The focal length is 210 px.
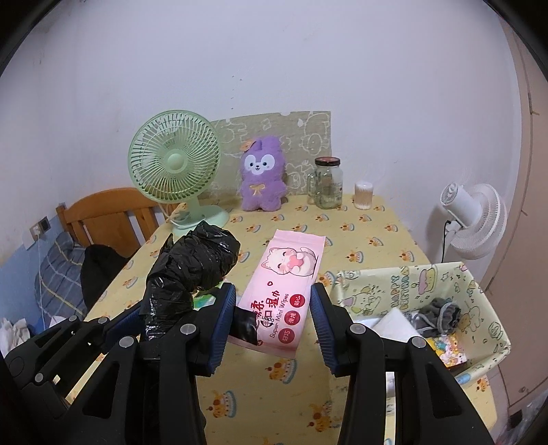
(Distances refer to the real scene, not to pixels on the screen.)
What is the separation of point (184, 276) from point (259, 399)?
0.19 m

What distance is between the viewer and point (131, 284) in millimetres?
387

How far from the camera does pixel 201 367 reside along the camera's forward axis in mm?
63

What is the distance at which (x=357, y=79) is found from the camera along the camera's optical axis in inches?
19.19

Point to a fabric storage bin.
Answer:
[469, 302]

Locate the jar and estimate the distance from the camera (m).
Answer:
(329,183), 0.564 m

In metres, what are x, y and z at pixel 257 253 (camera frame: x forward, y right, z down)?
(0.453, -0.033, 0.038)

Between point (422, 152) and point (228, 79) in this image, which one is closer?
point (228, 79)

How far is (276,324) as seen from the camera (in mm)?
109

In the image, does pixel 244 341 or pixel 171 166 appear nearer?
pixel 244 341

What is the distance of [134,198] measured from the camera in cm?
73.2

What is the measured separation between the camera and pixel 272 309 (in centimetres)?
11.5

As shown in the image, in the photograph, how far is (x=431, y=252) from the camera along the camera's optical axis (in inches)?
31.13

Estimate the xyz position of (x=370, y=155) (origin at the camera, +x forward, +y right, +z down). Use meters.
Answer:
(0.619, 0.329, -0.269)

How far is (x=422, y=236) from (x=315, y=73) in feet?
2.52

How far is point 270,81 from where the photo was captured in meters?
0.52

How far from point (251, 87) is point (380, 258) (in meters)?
0.60

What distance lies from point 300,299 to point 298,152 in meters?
0.61

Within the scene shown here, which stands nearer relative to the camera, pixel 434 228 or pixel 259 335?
pixel 259 335
